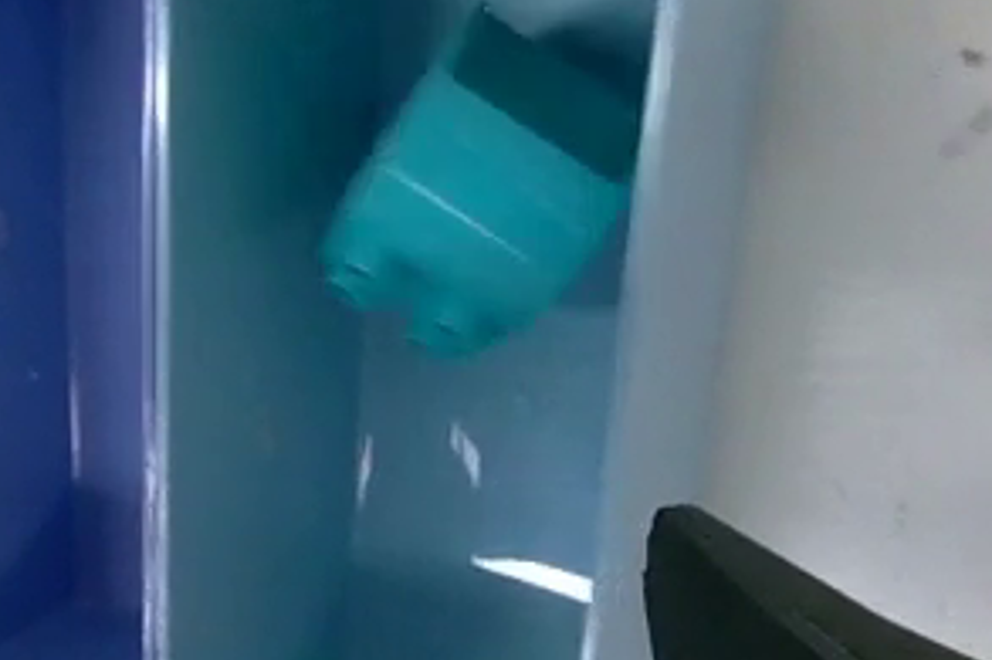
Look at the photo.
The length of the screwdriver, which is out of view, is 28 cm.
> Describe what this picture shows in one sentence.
A teal toy brick lies tilted in a blue-grey bin, with a dark blue surface to the left, a pale surface to the right and a dark gripper finger at the lower right.
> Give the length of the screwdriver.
28 cm
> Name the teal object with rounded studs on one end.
A toy building brick
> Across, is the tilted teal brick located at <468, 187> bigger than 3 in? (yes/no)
No.
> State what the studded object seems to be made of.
Plastic
